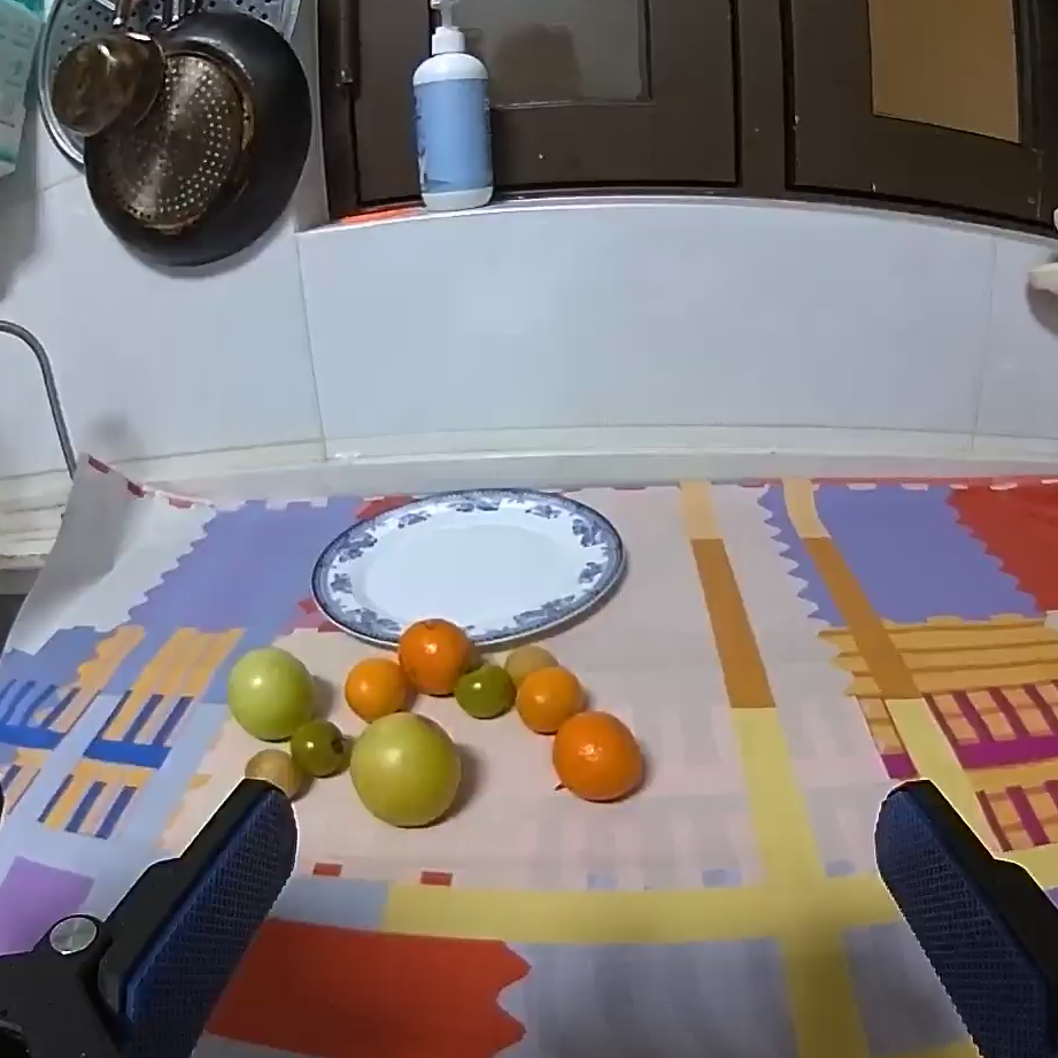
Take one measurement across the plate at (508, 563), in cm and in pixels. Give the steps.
Actual size ≈ 22.2 cm
Edges: (315, 569), (624, 565)
Apparent size = √((624 - 315)² + (569 - 565)²) = 309 px
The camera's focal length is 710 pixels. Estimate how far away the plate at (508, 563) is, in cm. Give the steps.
Distance from the camera = focal length × actual size / apparent size = 710 × 22.2 / 309 = 51.0 cm
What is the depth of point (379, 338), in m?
0.550
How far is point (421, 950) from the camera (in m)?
0.243
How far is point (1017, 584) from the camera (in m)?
0.459
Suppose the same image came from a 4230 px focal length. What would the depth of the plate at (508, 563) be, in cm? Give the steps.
Distance from the camera = focal length × actual size / apparent size = 4230 × 22.2 / 309 = 303.9 cm
